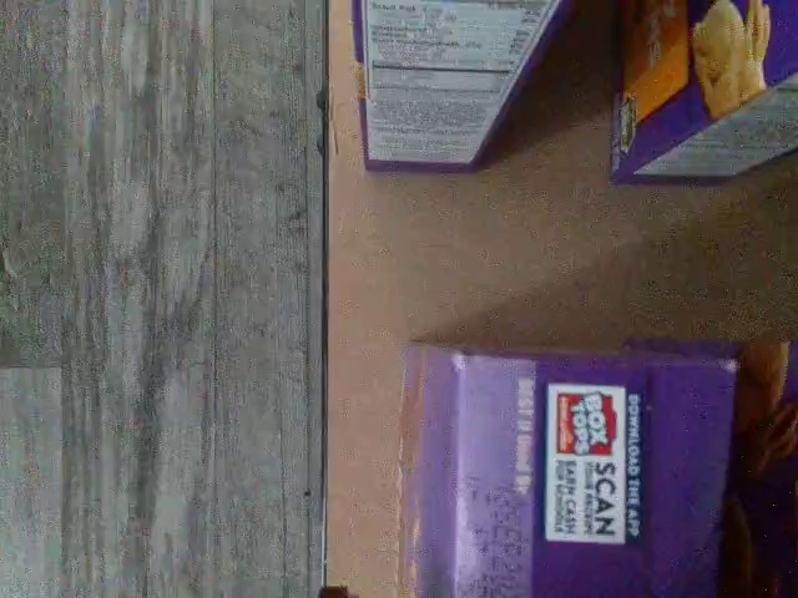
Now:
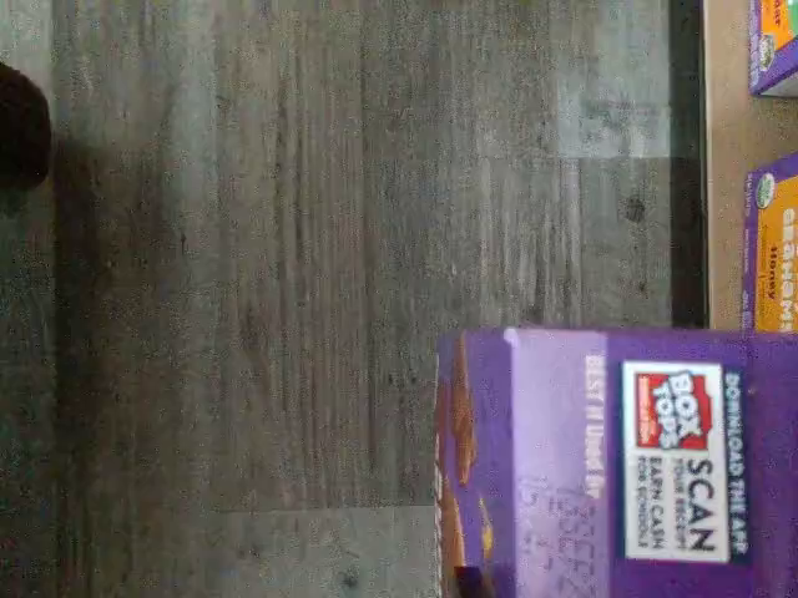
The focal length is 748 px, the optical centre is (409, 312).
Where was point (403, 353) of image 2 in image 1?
out of view
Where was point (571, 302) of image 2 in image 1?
[198, 87]
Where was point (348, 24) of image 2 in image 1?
out of view
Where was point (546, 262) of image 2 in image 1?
[162, 30]
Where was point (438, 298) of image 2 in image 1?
[5, 78]
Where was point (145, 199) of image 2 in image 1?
out of view
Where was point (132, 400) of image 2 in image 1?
out of view
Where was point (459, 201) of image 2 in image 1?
out of view
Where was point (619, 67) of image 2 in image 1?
out of view
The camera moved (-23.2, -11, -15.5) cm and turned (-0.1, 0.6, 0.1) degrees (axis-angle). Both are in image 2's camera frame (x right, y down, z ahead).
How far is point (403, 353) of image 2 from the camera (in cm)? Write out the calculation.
Match in image 1: out of view, so can't triangulate
Estimated depth ≈ 53.7 cm
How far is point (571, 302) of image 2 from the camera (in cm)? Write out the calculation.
Match in image 1: (198, 87)
Lens distortion: small
Corrected for the turn = (198, 87) rotated by (0.1, -0.6, -0.1) degrees = (189, 85)
Parallax in x = 189 - 571 = -382 px
Pixels from centre = 189 - 409 = -220 px
Depth = (focal length · move right - pixels from centre · move ahead) / parallax = (748 · (-23.2) - (-220) · (-15.5)) / (-382) = (-17353.6 - 3410) / (-382) = -20763.6 / (-382) = 54.4 cm
